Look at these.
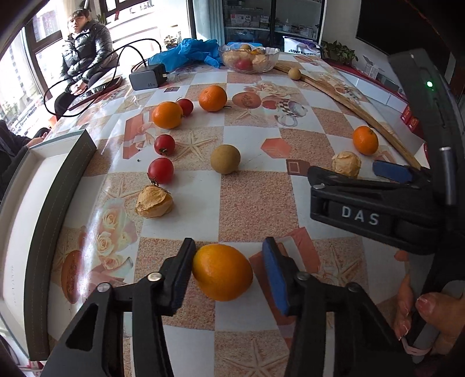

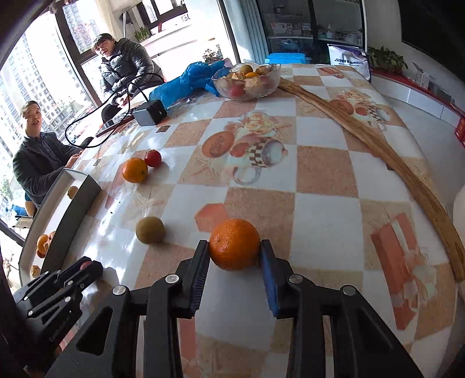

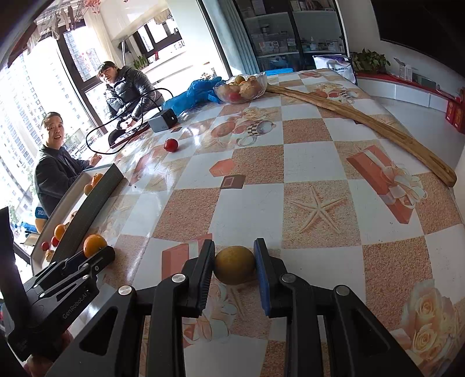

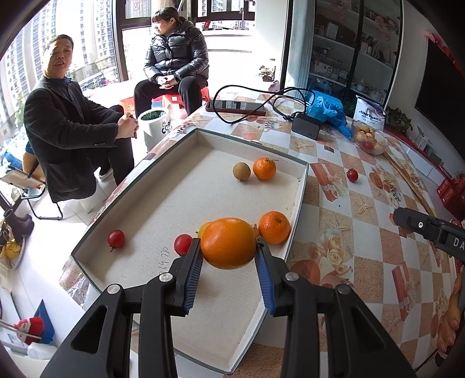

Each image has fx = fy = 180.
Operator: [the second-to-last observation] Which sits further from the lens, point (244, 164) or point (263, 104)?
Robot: point (263, 104)
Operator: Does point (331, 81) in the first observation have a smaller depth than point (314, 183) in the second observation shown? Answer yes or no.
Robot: no
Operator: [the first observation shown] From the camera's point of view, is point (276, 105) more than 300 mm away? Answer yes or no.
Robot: no
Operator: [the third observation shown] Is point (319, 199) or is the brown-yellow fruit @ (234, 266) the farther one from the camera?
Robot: point (319, 199)
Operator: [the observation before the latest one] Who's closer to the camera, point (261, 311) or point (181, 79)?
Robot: point (261, 311)
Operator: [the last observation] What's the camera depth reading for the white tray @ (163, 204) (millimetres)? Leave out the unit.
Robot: 233
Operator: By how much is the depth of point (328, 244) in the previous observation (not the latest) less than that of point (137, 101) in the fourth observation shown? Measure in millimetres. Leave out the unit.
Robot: 986
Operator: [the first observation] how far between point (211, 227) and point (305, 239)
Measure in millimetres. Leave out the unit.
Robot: 73
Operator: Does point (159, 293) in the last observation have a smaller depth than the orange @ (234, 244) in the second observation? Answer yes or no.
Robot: yes
